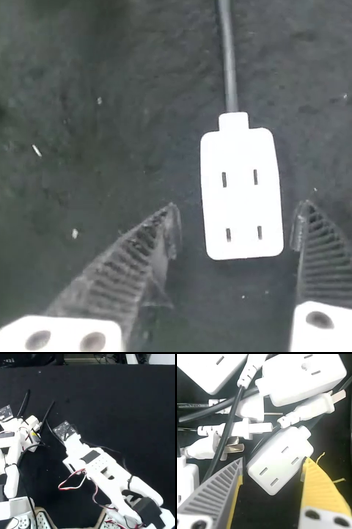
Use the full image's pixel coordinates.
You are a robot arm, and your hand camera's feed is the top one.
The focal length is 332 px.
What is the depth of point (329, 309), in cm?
7.8
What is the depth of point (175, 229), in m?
0.123
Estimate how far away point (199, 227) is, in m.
0.144
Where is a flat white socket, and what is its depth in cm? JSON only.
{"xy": [241, 191], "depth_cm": 12.8}
